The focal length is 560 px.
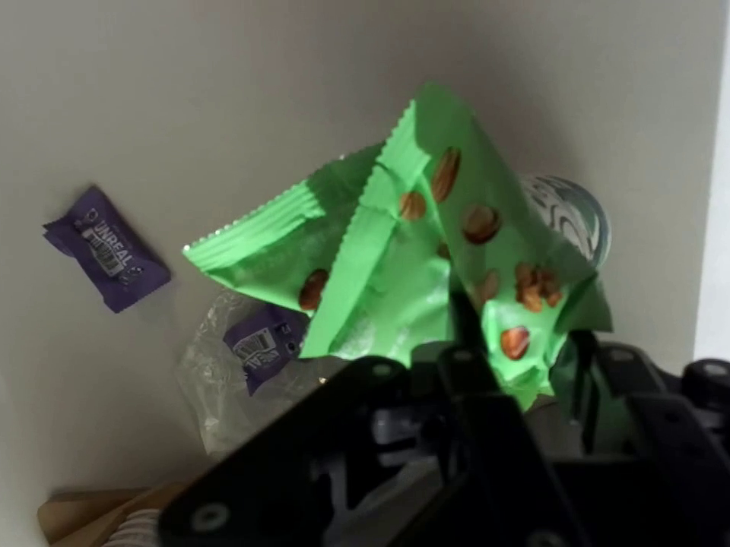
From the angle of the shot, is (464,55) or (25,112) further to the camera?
(25,112)

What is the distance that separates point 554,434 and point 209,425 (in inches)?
9.09

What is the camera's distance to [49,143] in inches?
14.32

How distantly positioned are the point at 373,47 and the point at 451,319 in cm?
19.5

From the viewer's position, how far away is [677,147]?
273mm

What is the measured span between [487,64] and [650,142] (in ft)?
0.303

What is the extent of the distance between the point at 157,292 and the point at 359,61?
20.2 centimetres

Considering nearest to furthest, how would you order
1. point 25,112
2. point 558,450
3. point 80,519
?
point 558,450 < point 25,112 < point 80,519

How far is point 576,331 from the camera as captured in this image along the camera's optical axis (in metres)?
0.139

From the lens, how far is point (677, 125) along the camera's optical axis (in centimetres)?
26.9

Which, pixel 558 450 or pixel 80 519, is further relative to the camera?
pixel 80 519

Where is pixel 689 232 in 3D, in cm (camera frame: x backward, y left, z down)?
(-28.4, -17.2, -2.2)

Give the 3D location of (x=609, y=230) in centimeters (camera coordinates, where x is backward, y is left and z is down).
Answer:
(-29.1, -13.2, -2.3)

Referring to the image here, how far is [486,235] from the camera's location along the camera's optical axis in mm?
153

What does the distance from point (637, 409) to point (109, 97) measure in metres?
0.342

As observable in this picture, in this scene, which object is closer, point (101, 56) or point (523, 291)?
point (523, 291)

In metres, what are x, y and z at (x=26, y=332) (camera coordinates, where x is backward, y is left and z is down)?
(-0.423, 0.244, 0.043)

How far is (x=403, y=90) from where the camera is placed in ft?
0.979

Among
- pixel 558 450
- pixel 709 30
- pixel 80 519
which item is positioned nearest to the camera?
pixel 709 30

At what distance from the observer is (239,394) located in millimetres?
379

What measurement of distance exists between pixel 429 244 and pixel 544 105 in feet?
0.526

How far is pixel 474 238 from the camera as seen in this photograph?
15.4cm

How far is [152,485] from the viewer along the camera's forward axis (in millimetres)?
445
